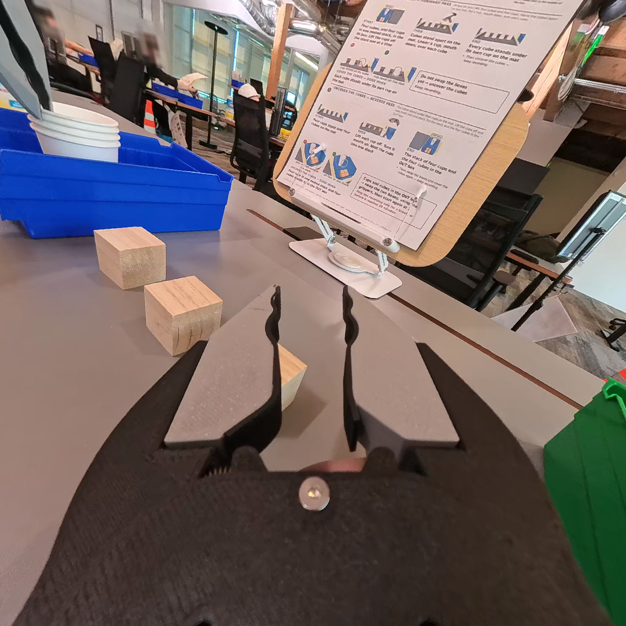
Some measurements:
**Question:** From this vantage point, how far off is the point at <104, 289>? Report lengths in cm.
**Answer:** 29.3

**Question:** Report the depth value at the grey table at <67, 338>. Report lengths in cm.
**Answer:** 23.2

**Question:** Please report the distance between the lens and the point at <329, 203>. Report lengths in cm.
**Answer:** 43.2

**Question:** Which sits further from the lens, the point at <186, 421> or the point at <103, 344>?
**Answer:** point at <103, 344>

